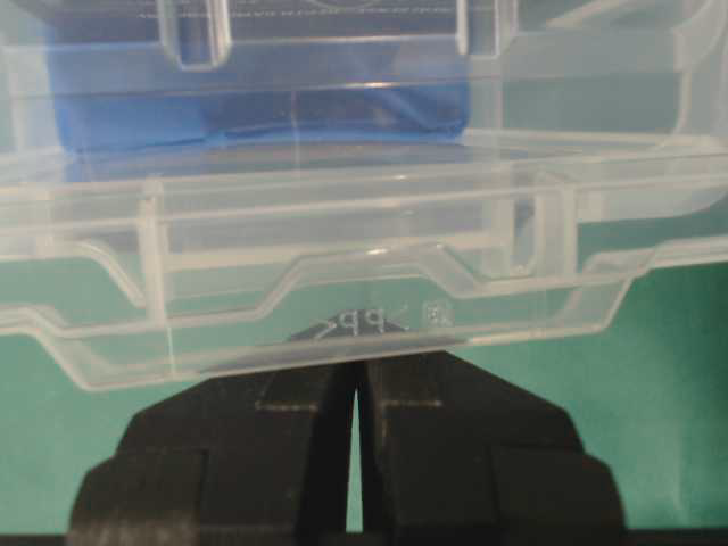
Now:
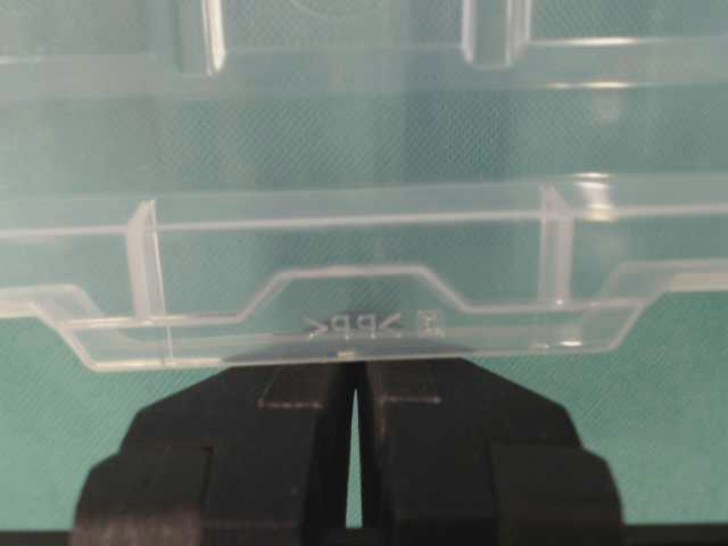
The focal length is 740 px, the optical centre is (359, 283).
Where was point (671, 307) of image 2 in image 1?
out of view
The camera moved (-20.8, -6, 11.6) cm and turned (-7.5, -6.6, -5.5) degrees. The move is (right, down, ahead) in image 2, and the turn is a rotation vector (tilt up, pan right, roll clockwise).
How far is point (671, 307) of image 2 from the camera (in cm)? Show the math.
In image 1: out of view, so can't triangulate
Estimated depth ≈ 19.4 cm
